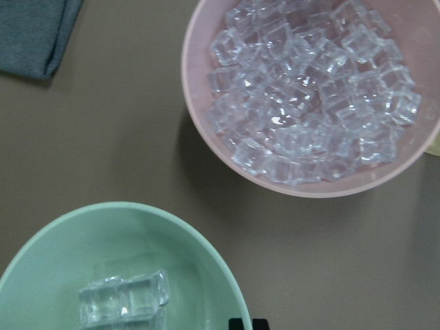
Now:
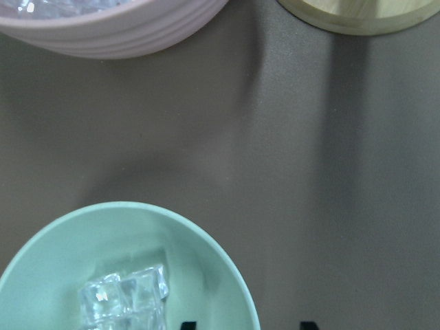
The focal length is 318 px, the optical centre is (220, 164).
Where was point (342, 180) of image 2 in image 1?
[428, 255]
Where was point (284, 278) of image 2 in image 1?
[388, 317]
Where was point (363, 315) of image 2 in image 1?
out of view
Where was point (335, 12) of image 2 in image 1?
[432, 143]
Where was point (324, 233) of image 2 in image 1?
[415, 289]
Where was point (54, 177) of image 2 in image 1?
[230, 242]
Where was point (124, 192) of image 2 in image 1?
[281, 255]
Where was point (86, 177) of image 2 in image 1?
[253, 243]
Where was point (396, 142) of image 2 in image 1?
out of view
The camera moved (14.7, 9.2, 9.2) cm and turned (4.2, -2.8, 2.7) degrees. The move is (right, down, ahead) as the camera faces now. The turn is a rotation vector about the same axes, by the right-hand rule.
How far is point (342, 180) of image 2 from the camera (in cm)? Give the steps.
In image 1: (428, 255)
Lens distortion: small
With the camera's turn undone = (428, 255) rotated by (-4.2, 2.8, -2.7) degrees = (461, 274)
Parallax in x = 461 - 342 = 119 px
Pixels from centre = 461 - 220 = 241 px
Depth = (focal length * move right - pixels from centre * move ahead) / parallax = (318 * 14.7 - 241 * 9.2) / 119 = (4674.6 - 2217.2) / 119 = 2457.4 / 119 = 20.7 cm
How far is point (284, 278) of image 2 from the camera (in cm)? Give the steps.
In image 1: (388, 317)
Lens distortion: small
With the camera's turn undone = (388, 317) rotated by (-4.2, 2.8, -2.7) degrees = (424, 343)
Parallax in x = 424 - 284 = 140 px
Pixels from centre = 424 - 220 = 204 px
Depth = (focal length * move right - pixels from centre * move ahead) / parallax = (318 * 14.7 - 204 * 9.2) / 140 = (4674.6 - 1876.8) / 140 = 2797.8 / 140 = 20.0 cm
